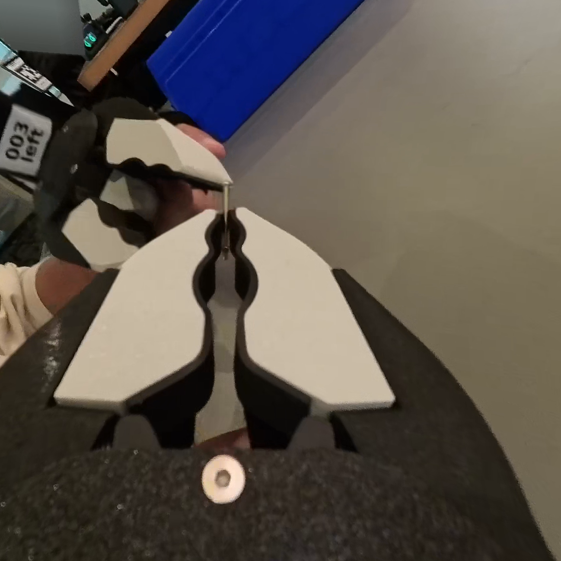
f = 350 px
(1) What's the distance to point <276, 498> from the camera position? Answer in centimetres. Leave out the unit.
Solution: 5.2
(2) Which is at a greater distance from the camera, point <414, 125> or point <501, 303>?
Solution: point <414, 125>
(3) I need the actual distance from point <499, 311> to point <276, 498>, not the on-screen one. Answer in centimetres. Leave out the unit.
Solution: 15.6
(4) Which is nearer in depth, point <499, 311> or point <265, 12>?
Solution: point <499, 311>
